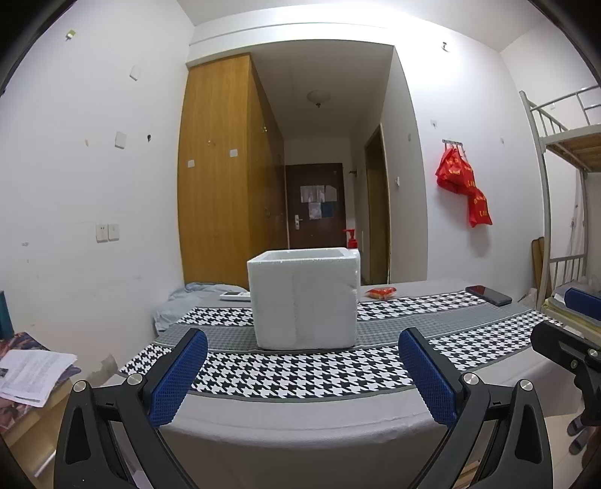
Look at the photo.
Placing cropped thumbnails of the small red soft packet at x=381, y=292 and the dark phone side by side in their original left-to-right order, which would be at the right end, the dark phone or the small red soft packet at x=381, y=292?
the dark phone
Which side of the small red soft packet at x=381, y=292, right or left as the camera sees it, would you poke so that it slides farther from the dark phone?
right
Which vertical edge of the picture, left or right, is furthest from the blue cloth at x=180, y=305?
right
